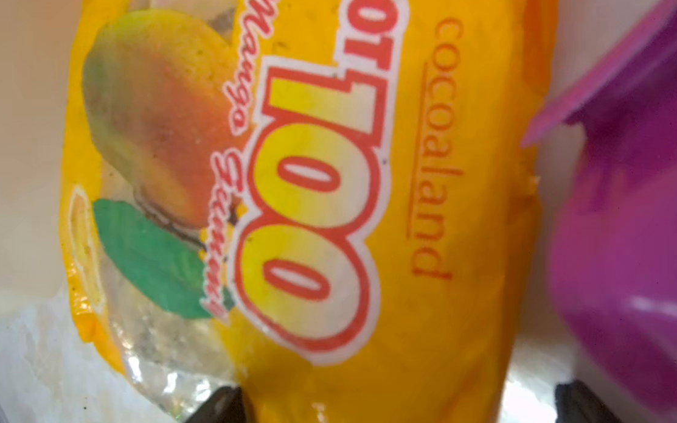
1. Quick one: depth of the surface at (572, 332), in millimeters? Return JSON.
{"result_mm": 96}
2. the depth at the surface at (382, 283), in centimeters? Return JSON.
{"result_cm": 7.7}
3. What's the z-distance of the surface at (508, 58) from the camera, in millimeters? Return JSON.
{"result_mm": 66}
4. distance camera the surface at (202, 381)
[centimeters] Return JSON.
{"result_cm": 10.4}
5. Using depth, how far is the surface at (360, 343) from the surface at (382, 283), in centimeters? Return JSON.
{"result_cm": 1.2}
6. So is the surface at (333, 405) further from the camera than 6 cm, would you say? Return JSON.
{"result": true}
